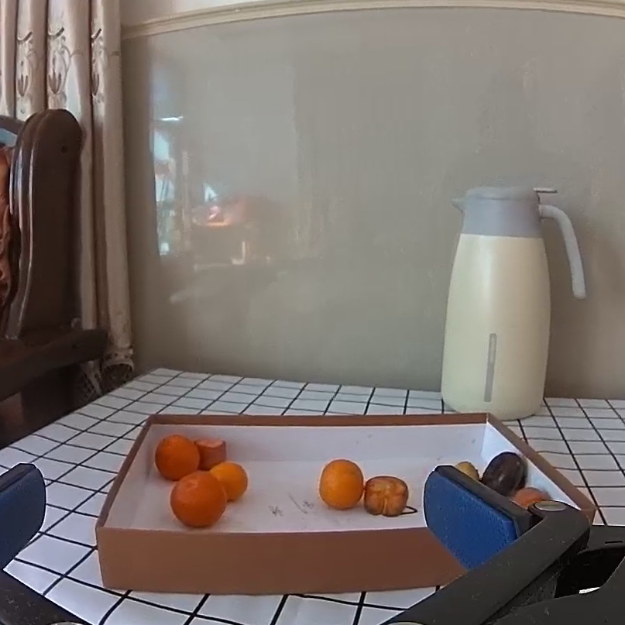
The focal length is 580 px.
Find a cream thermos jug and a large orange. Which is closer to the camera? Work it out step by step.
Cream thermos jug: at (497, 331), depth ≈ 62.4 cm
Large orange: at (196, 499), depth ≈ 41.6 cm
Depths: 41.6 < 62.4
Closer to the camera: large orange
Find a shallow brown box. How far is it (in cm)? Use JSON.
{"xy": [273, 541], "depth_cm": 33.2}
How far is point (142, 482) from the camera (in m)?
0.483
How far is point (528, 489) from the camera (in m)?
0.420
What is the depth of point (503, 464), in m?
0.443
